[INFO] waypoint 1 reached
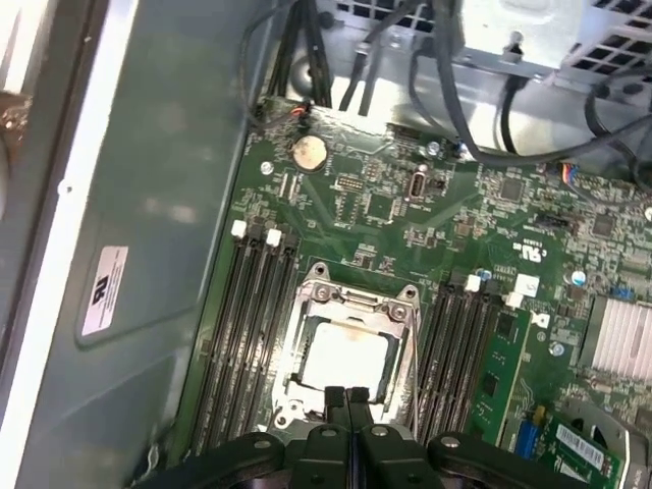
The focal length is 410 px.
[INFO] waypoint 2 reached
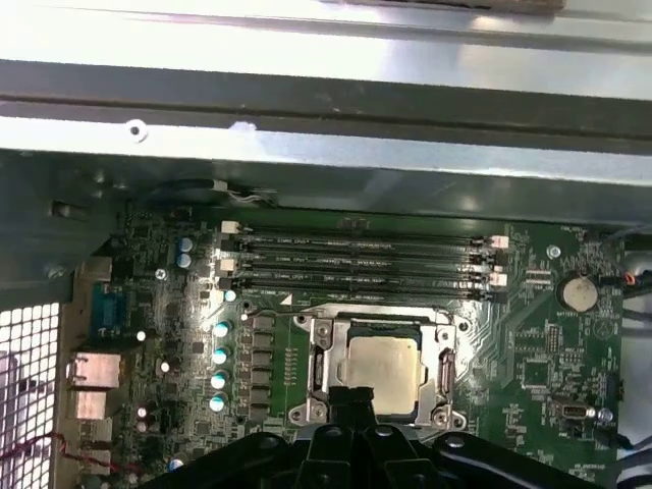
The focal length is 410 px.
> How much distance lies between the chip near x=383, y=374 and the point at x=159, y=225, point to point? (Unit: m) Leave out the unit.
0.153
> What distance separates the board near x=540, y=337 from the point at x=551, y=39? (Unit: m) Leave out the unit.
0.192
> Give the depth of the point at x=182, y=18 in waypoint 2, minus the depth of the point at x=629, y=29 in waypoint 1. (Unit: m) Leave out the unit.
0.055
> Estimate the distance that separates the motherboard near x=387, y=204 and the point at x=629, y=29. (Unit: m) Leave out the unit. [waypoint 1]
0.150
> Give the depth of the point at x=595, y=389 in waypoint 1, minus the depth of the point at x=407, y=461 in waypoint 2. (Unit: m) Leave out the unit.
0.144
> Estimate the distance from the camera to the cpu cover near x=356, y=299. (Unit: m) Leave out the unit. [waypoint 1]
0.237
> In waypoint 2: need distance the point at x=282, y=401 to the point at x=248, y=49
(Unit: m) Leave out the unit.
0.219
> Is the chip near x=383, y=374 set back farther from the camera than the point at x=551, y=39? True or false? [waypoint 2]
false
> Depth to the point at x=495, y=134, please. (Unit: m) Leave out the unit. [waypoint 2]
0.087
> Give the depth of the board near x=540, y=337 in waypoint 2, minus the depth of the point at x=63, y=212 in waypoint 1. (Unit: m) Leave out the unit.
0.139
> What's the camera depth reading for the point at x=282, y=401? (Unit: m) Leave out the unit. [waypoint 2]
0.232
